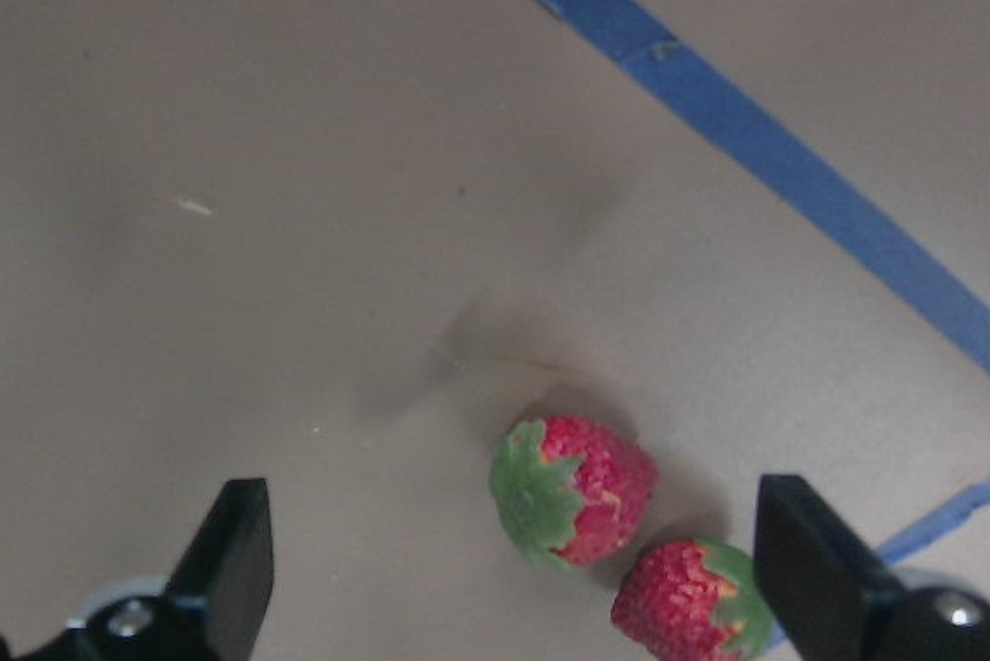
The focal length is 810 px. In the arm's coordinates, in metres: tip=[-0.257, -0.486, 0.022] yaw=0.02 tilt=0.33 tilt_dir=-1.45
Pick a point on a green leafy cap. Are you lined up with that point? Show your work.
Green leafy cap: at (538, 501)
Spot straight below the gripper: (506, 465)
Error right in the image ≈ 0.006 m
Error up in the image ≈ -0.002 m
Image right, in the arm's axes = (cos(yaw), sin(yaw)) = (cos(0.02), sin(0.02)) = (1.000, 0.020)
Image up, in the arm's axes = (-sin(yaw), cos(yaw)) = (-0.020, 1.000)
Move = error right × image right + error up × image up = 0.006 × (1.000, 0.020) + (-0.002) × (-0.020, 1.000) = (0.006, -0.002) m
Goal = tip + move = (-0.257, -0.486) + (0.006, -0.002) = (-0.251, -0.488) m
Length of the move = √(0.006² + (-0.002)²) = 0.006 m
Lined up (within 0.02 m)? 0.006 < 0.02, so yes
